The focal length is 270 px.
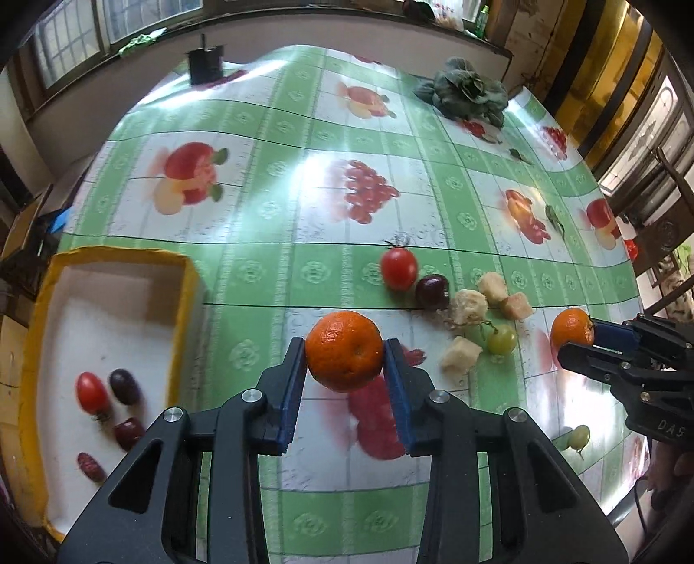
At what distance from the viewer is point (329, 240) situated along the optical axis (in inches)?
9.07

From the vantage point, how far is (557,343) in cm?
12.8

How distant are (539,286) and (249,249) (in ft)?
0.972

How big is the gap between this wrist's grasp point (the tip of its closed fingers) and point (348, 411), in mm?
67

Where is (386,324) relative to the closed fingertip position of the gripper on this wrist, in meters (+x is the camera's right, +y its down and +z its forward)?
(0.033, -0.003, 0.071)

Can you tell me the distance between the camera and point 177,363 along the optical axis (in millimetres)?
135

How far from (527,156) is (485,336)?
385 mm

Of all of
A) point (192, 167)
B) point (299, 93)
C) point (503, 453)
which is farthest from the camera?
point (299, 93)

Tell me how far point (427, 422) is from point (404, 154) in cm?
31.1

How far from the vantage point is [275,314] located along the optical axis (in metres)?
0.197

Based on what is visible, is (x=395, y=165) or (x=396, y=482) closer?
(x=396, y=482)

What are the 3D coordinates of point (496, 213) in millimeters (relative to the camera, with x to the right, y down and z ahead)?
(181, -83, 273)

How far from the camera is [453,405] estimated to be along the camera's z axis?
7.3cm

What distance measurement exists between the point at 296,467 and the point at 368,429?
0.187 ft

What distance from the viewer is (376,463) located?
153 mm

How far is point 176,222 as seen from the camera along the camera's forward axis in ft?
0.714

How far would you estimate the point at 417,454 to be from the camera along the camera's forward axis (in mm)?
66

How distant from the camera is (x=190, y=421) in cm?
6.8

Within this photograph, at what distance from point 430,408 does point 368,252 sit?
168mm

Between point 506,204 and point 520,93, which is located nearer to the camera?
point 506,204

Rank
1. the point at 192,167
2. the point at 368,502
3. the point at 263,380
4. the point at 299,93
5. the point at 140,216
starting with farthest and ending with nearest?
1. the point at 299,93
2. the point at 192,167
3. the point at 140,216
4. the point at 368,502
5. the point at 263,380

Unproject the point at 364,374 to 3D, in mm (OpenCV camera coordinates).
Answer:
(9, 38, 106)

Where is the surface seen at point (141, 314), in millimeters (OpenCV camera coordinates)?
(-169, 26, 176)

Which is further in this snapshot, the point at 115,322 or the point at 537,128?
the point at 537,128

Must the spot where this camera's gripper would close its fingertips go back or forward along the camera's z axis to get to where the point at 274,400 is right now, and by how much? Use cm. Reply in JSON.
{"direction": "back", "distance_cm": 5.2}

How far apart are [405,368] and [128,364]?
0.687 ft

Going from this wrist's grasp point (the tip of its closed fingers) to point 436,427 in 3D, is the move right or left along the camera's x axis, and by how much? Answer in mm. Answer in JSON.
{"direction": "right", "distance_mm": 28}
